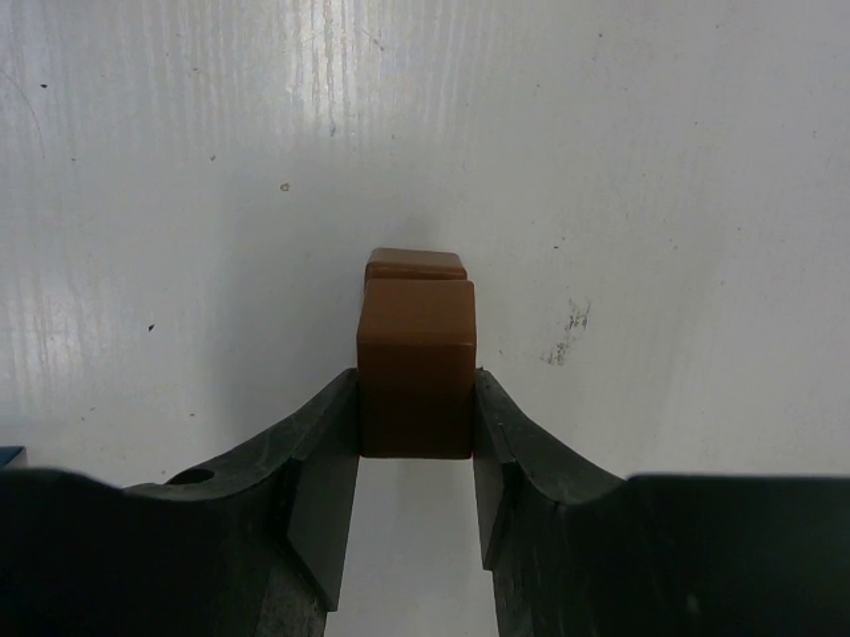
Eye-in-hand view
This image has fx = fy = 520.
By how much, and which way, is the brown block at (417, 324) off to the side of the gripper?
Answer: Looks like 1 mm right.
